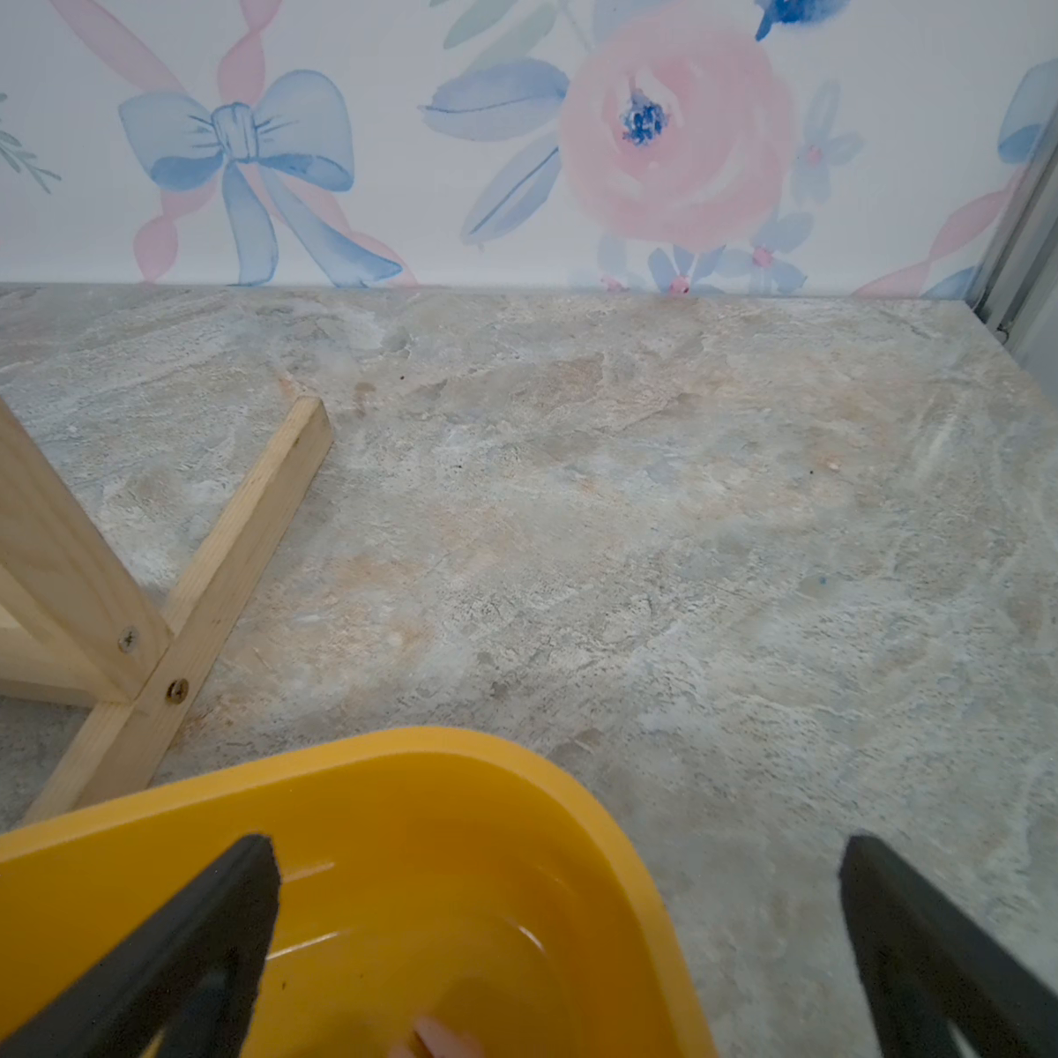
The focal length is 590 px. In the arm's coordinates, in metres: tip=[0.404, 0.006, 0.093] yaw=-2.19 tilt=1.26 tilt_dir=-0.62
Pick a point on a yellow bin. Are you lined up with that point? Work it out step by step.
Yellow bin: pixel (472, 905)
Where the gripper would land if lowered straight down: (568, 965)
Error right in the image ≈ -0.026 m
Error up in the image ≈ 0.014 m
Image right, in the arm's axes = (cos(yaw), sin(yaw)) = (cos(-2.19), sin(-2.19)) = (-0.580, -0.814)
Image up, in the arm's axes = (-sin(yaw), cos(yaw)) = (0.814, -0.580)
Move = error right * image right + error up * image up = -0.026 * (-0.580, -0.814) + 0.014 * (0.814, -0.580) = (0.026, 0.013) m
New position = tip + move = (0.404, 0.006) + (0.026, 0.013) = (0.430, 0.019) m
Length of the move = sqrt(0.026^2 + 0.013^2) = 0.029 m
Lined up (within 0.02 m)? 0.029 >= 0.02, so no
